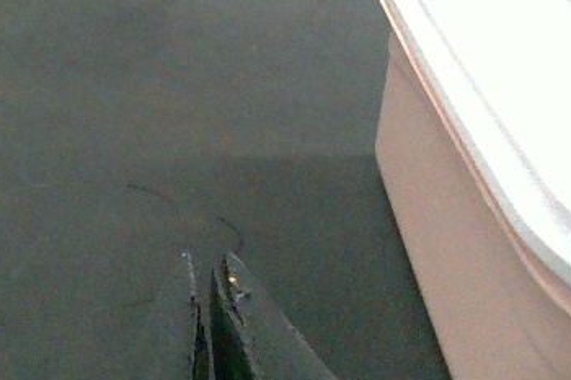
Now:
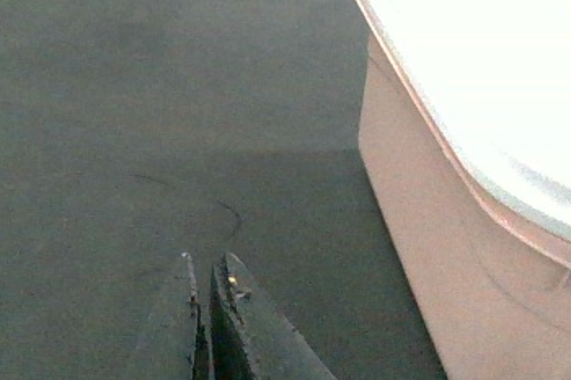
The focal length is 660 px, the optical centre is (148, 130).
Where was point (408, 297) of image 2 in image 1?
[430, 336]
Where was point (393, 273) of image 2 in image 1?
[413, 305]
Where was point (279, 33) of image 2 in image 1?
[290, 18]
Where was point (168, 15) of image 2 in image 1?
out of view
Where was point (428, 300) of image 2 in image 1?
[454, 350]
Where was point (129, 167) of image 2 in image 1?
[121, 174]
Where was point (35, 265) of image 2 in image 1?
[10, 293]
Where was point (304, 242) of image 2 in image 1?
[312, 266]
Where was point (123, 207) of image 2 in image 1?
[112, 224]
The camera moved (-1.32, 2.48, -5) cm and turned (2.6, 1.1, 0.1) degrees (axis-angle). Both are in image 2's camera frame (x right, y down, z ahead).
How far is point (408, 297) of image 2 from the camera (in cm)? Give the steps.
In image 1: (430, 336)
Lens distortion: small
Without the rotation = (430, 336) rotated by (-2.6, -1.1, -0.1) degrees = (420, 367)
Shift in y = 367 - 297 = 70 px
Pixels from centre = 367 - 130 = 237 px
Depth = (focal length * move down - pixels from centre * move ahead) / shift = (660 * 2.48 - 237 * (-5)) / 70 = (1636.8 - (-1185)) / 70 = 2821.8 / 70 = 40.3 cm
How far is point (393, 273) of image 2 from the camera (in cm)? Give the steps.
In image 1: (413, 305)
Lens distortion: small
Without the rotation = (413, 305) rotated by (-2.6, -1.1, -0.1) degrees = (402, 336)
Shift in y = 336 - 273 = 63 px
Pixels from centre = 336 - 130 = 206 px
Depth = (focal length * move down - pixels from centre * move ahead) / shift = (660 * 2.48 - 206 * (-5)) / 63 = (1636.8 - (-1030)) / 63 = 2666.8 / 63 = 42.3 cm
